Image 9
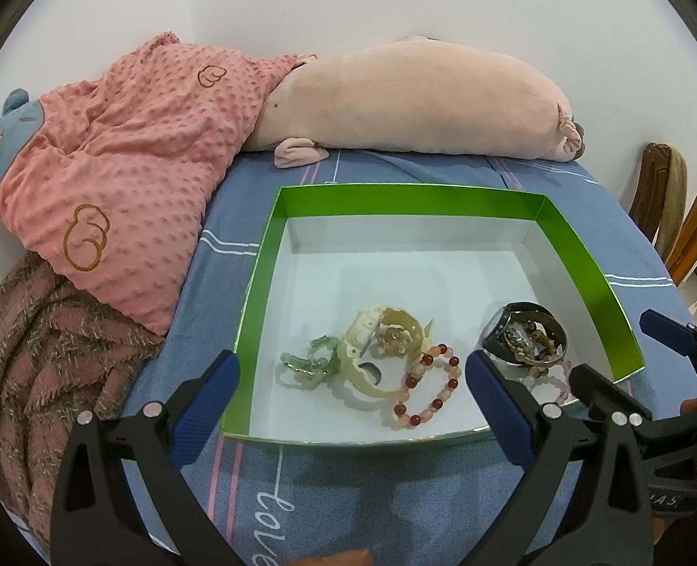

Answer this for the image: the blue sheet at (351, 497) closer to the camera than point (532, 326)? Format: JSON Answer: {"answer": true}
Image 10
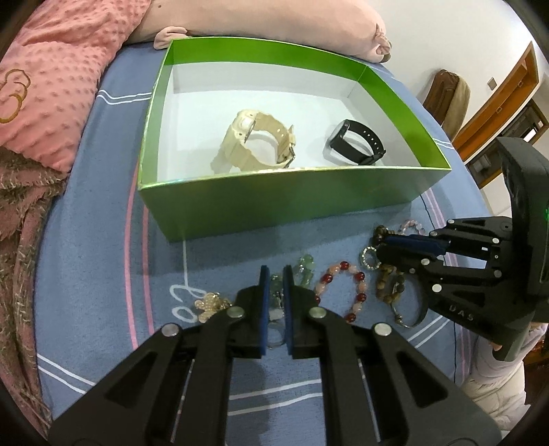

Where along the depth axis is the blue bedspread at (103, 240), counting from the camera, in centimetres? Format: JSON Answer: {"answer_cm": 12.4}
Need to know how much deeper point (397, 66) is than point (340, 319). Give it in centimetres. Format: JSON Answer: {"answer_cm": 58.6}
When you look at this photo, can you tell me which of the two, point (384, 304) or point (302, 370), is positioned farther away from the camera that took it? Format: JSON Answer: {"answer": "point (384, 304)"}
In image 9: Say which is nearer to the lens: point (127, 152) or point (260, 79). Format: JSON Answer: {"answer": "point (127, 152)"}
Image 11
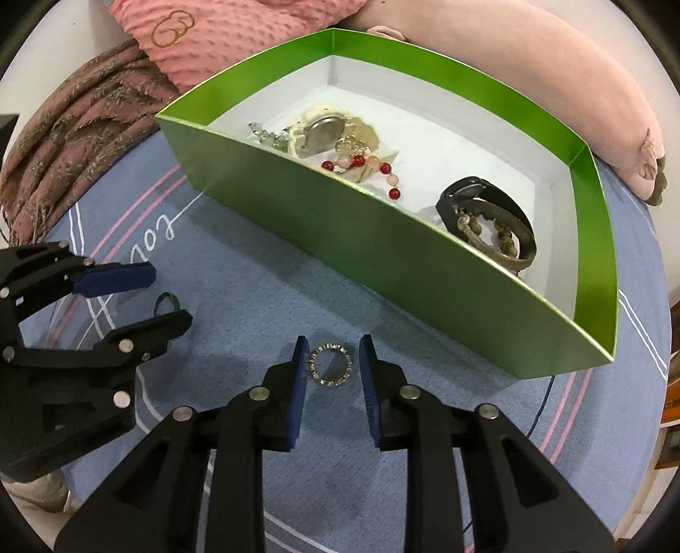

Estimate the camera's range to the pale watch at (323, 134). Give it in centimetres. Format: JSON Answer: {"answer_cm": 16.9}
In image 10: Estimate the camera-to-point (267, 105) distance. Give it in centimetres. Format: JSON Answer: {"answer_cm": 23.3}
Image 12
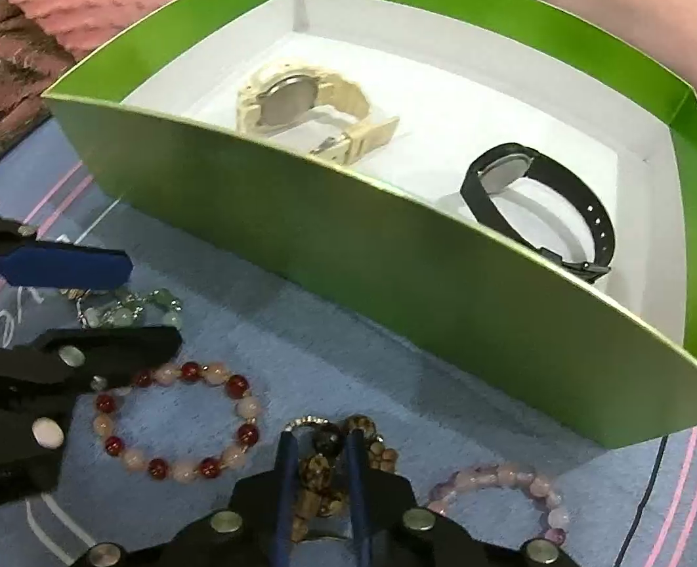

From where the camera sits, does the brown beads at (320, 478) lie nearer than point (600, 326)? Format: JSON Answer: {"answer": false}
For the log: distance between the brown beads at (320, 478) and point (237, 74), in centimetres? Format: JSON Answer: {"answer_cm": 24.4}
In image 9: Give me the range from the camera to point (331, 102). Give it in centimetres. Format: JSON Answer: {"answer_cm": 37.1}
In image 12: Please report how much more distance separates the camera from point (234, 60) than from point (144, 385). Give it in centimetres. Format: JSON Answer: {"answer_cm": 9.4}
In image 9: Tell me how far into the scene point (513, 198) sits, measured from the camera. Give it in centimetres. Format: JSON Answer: {"answer_cm": 23.8}
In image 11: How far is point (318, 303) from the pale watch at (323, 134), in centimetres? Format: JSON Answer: {"answer_cm": 12.0}
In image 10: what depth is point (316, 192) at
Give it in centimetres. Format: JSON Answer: {"answer_cm": 13.1}
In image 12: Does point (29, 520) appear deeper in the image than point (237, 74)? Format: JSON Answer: {"answer": false}
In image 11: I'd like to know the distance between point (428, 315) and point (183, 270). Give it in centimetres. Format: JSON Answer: {"answer_cm": 15.1}
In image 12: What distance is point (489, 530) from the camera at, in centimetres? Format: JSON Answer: {"answer_cm": 11.6}
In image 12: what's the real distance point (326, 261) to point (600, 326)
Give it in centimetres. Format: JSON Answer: {"answer_cm": 8.6}
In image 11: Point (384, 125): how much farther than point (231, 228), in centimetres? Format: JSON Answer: {"answer_cm": 4.6}
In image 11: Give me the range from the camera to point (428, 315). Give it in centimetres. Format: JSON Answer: {"answer_cm": 13.1}
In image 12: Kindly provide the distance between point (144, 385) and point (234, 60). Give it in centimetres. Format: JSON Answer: {"answer_cm": 21.0}
